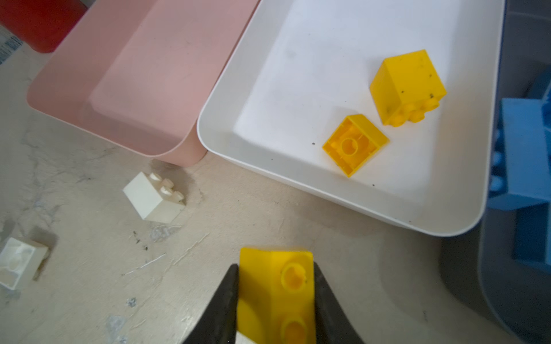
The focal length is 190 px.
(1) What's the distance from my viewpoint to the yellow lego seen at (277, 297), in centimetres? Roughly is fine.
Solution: The depth is 7 centimetres.
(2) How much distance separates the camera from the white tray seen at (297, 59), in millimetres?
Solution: I'd say 201 millimetres.
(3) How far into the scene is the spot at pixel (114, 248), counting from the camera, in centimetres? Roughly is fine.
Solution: Somewhere near 17 centimetres.
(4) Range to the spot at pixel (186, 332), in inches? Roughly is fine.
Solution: Somewhere near 6 inches.
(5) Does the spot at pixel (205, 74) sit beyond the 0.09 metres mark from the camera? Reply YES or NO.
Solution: YES
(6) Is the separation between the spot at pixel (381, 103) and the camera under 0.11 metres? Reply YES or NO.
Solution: NO
